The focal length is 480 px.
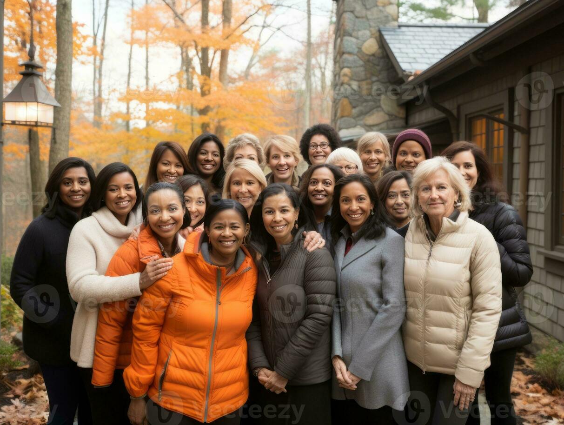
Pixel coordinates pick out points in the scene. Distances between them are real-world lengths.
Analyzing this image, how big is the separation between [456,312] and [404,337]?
335mm

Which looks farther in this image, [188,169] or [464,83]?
[464,83]

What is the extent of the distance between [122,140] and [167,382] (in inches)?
429

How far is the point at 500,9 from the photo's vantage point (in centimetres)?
1734

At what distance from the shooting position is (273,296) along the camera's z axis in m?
2.57

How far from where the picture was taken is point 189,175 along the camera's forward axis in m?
3.43

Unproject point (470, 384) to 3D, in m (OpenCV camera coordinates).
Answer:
(0.93, 0.85, 2.39)

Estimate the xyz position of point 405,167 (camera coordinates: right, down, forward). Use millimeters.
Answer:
(973, -353, 3796)

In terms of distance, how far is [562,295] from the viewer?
508 centimetres

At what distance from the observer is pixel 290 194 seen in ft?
8.91

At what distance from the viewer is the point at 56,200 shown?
2.97 m

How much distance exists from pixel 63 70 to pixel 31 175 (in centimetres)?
261

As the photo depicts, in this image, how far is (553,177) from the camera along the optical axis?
523 centimetres

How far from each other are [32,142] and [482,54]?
27.6ft

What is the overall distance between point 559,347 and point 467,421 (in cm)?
245

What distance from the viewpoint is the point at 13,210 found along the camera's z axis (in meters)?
20.0

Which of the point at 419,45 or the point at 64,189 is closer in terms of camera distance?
the point at 64,189

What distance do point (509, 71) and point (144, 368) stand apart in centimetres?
561

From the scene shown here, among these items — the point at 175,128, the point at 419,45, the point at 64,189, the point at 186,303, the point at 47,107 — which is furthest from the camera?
the point at 175,128

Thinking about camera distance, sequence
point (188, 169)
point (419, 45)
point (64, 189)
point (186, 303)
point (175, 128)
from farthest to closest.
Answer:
1. point (175, 128)
2. point (419, 45)
3. point (188, 169)
4. point (64, 189)
5. point (186, 303)

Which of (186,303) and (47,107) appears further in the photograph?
(47,107)

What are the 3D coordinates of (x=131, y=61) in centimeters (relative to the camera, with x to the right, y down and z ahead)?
(-600, -604, 1921)

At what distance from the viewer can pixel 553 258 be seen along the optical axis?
5.19 meters
